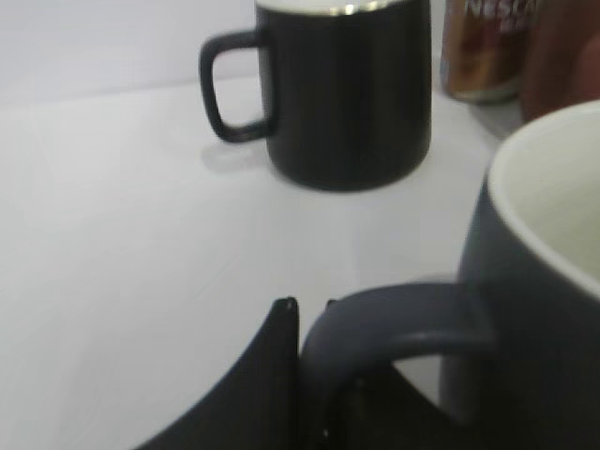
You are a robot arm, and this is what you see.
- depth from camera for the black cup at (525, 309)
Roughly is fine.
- 73 millimeters.
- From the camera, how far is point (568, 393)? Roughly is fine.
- 68 millimeters.
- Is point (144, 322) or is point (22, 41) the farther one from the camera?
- Point (22, 41).
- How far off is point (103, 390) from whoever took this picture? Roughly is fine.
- 154 millimeters.
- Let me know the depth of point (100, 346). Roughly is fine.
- 169 millimeters.
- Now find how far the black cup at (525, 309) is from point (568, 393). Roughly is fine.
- 13 millimeters.
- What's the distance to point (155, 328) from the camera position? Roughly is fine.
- 172 millimeters.
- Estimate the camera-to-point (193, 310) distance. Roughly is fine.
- 178 millimeters.
